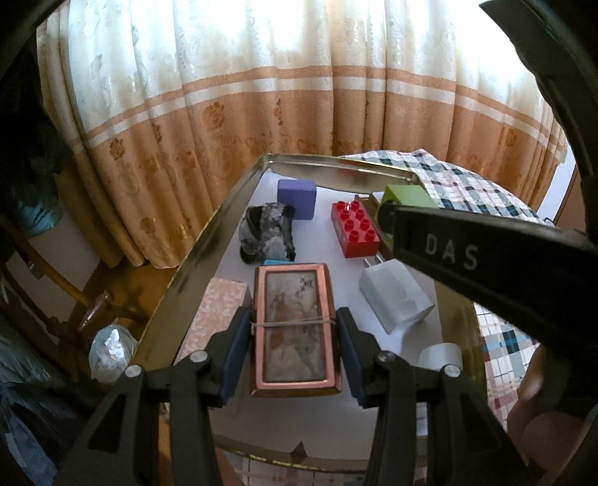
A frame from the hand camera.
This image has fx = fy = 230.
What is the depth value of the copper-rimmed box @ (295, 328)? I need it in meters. 0.105 m.
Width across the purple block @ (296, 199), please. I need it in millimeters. 39 mm.
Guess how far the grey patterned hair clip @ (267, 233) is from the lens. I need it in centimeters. 19.0 cm.
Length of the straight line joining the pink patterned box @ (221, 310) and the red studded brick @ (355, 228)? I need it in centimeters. 14.0 cm.
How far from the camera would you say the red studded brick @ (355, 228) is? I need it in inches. 8.1 in.
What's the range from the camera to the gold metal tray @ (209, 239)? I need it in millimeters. 177 mm.
